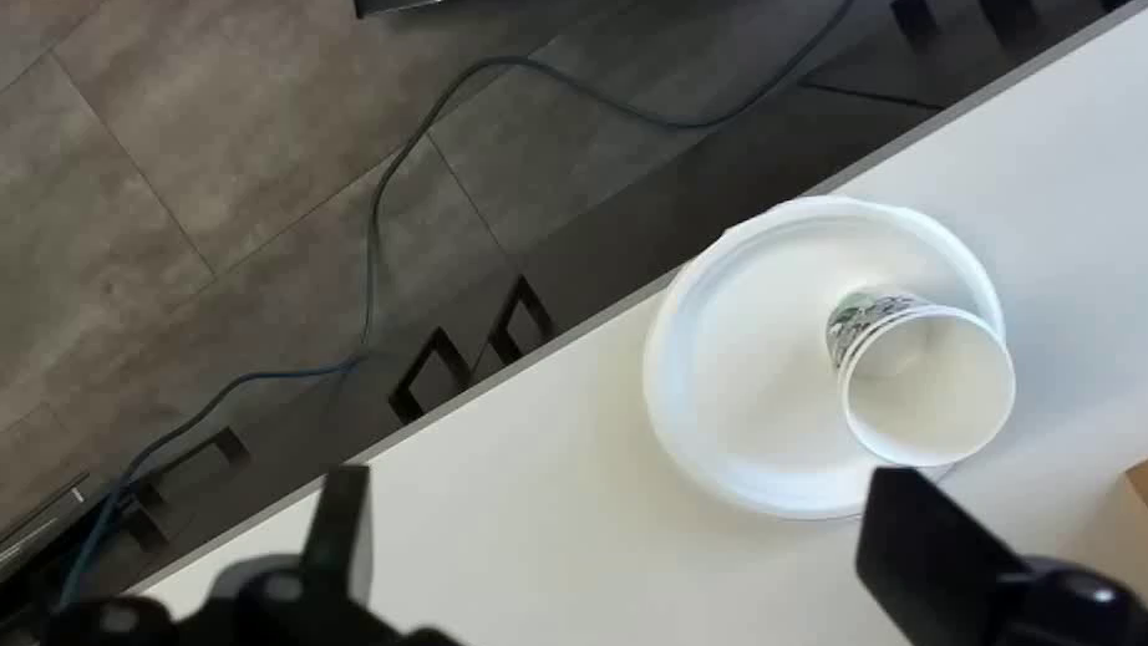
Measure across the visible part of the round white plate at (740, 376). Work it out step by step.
Actual size ≈ 22.2 cm
Opposite edges: (696, 482), (915, 212)
Size in pixels = √((915 − 696)² + (482 − 212)²) = 348 px
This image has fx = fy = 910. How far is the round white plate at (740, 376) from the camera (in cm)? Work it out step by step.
Depth = focal length × actual size / size in pixels = 910 × 22.2 / 348 = 58.1 cm
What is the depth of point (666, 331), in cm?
61.5
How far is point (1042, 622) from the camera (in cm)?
10.9
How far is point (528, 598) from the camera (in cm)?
72.7
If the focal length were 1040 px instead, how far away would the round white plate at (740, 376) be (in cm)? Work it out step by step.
Depth = focal length × actual size / size in pixels = 1040 × 22.2 / 348 = 66.3 cm
